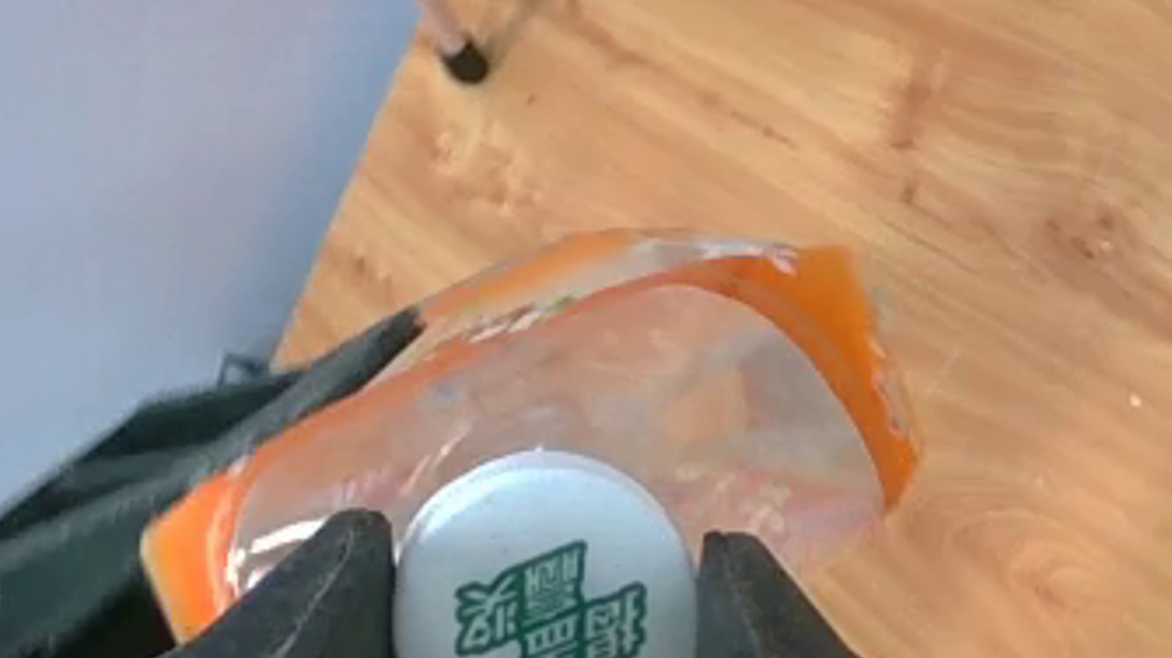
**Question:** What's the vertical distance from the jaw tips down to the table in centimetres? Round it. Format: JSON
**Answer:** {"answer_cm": 32}

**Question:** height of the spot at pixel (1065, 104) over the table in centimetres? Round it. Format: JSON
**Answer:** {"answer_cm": 0}

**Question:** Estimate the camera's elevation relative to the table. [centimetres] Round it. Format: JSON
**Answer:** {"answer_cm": 42}

